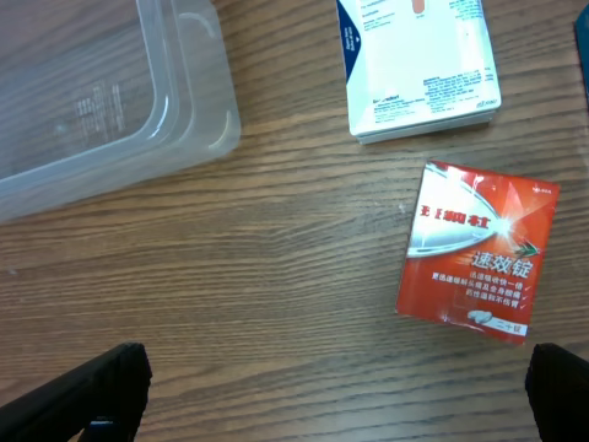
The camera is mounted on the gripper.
Input: Looking across the image horizontally, which side of the white box at (419, 59) are the gripper fingers on?
Output: Left.
Input: Which horizontal direction does the container at (88, 93) take toward the red box at (485, 210) in this image, right or left?
Output: Right.
Input: If the container at (88, 93) were pushed to the white box at (419, 59), would it move closer to the viewer or farther from the viewer?
Output: Closer.
Input: In the image, is the white box at (419, 59) down or up with respect to the red box at (485, 210)?
Output: Up.
Input: If the robot picked up the container at (88, 93) and carried it over to the red box at (485, 210), would it move up or down in the image?
Output: Down.
Input: To end up at the container at (88, 93), does the red box at (485, 210) have to move farther from the camera or closer to it?
Output: Farther.
